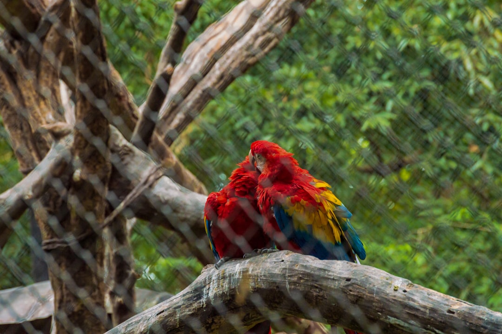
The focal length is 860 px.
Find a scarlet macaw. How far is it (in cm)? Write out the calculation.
Position in the image: (302, 207)
Endpoints: (251, 145), (353, 262)
Size in pixels = sqrt((353 - 251)**2 + (262 - 145)**2) = 155 px
Actual size ~ 40.0 cm
Distance from the camera = focal length * actual size / size in pixels = 860 * 40.0 / 155 = 221.9 cm
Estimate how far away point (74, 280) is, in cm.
265.9
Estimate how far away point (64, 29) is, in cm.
294.0
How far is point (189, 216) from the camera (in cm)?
275.8
